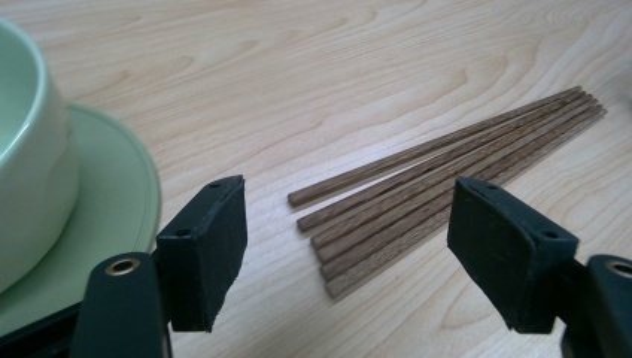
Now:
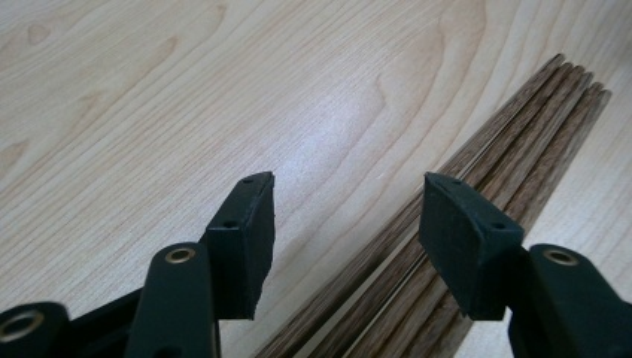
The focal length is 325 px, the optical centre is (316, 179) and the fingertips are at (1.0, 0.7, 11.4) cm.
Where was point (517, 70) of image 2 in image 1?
[551, 88]
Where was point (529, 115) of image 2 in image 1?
[552, 108]
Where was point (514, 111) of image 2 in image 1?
[542, 104]
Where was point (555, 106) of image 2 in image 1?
[570, 108]
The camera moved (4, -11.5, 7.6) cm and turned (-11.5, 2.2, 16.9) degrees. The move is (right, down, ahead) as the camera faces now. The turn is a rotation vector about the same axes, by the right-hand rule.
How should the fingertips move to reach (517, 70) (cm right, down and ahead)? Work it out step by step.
Match in image 1: (551, 88)
Lens distortion: small
With the camera's turn undone = (551, 88) rotated by (11.5, -2.2, -16.9) degrees = (507, -54)
Parallax in y = -54 - 70 = -124 px
Pixels from centre = -54 - 179 = -233 px
Depth = (focal length × move down - pixels from centre × move ahead) / parallax = (325 × (-11.5) - (-233) × 7.6) / (-124) = (-3737.5 - (-1770.8)) / (-124) = -1966.7 / (-124) = 15.9 cm
Right of the camera ≈ 10.0 cm
Down from the camera ≈ -5.4 cm
From the fingertips = (right, down, depth) - fingertips = (10.0, -5.4, 15.9) - (1.0, 0.7, 11.4) = (9.0, -6.1, 4.5) cm
Between the fingers? no
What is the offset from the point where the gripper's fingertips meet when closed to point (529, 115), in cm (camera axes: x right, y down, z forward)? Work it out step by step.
Match in image 1: (552, 108)
Lens distortion: small
With the camera's turn undone = (552, 108) rotated by (11.5, -2.2, -16.9) degrees = (511, -31)
Parallax in y = -31 - 115 = -146 px
Pixels from centre = -31 - 179 = -210 px
Depth = (focal length × move down - pixels from centre × move ahead) / parallax = (325 × (-11.5) - (-210) × 7.6) / (-146) = (-3737.5 - (-1596)) / (-146) = -2141.5 / (-146) = 14.7 cm
Right of the camera ≈ 9.8 cm
Down from the camera ≈ -2.9 cm
From the fingertips = (right, down, depth) - fingertips = (9.8, -2.9, 14.7) - (1.0, 0.7, 11.4) = (8.8, -3.6, 3.3) cm
Between the fingers? no
